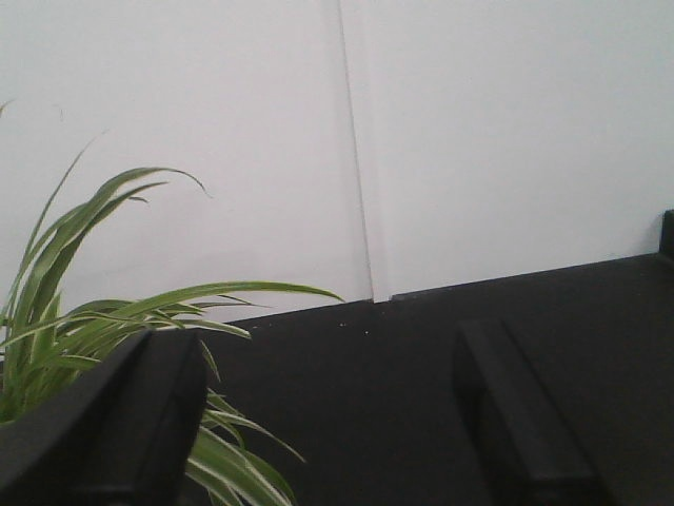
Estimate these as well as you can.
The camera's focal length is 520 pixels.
I want to know how far the spot at <23, 106> is from the camera. -> 25.5 inches
What's the distance to the spot at <450, 265> from the camera position? -> 31.3 inches
What depth does the camera see the spot at <23, 452> at? -> 2.8 inches
Using depth, how far is the spot at <19, 357> from the spot at <450, 265>? -> 23.3 inches
what depth is the spot at <444, 73> at -> 26.9 inches
Give me the range from the camera to the spot at <479, 84>. -> 27.4 inches
For this image, is the spot at <19, 357> less than 20 inches away from the camera? Return a boolean. -> true
